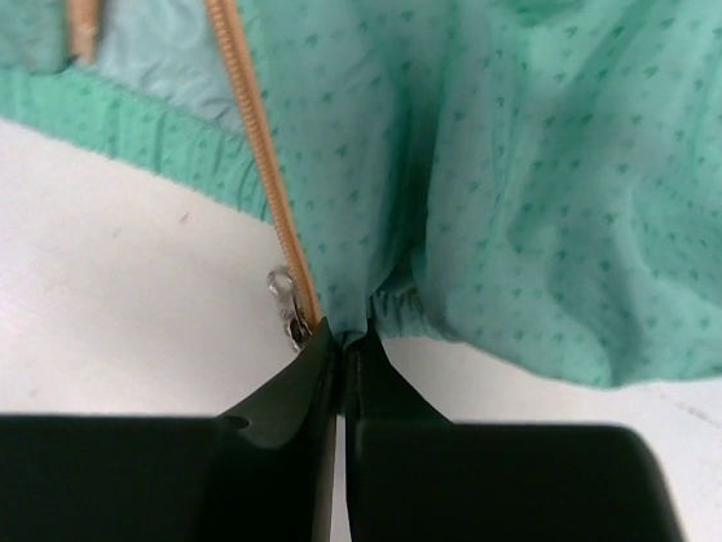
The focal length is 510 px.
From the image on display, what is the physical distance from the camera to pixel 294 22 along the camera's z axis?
4.32 inches

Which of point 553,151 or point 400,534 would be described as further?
point 553,151

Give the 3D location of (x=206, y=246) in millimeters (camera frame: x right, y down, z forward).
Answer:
(-47, -7, 154)

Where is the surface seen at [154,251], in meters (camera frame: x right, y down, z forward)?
(-0.064, -0.006, 0.158)

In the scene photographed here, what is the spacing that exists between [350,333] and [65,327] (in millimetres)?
110

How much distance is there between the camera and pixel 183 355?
0.175 metres

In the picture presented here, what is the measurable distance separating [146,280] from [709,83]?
160 mm

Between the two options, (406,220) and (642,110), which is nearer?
(642,110)

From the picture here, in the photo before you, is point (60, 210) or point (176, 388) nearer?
point (60, 210)

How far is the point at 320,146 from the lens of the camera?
12.0 cm

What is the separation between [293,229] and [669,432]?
139 millimetres

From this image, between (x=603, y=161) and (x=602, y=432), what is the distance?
9.6 cm

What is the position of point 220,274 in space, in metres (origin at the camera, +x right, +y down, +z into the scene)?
(-0.044, 0.001, 0.158)

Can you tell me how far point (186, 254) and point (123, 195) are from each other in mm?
25

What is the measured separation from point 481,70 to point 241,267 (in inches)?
3.53

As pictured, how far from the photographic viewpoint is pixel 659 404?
15.9cm

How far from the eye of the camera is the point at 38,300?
17.2 centimetres

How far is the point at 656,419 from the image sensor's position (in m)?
0.162

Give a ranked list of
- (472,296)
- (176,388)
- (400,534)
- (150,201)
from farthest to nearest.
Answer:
(176,388)
(150,201)
(472,296)
(400,534)

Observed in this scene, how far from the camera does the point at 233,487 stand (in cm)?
3.9

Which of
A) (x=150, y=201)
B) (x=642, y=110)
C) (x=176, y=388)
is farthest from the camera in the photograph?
(x=176, y=388)

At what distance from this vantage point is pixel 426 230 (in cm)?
12.6

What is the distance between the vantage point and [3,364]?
18.7cm
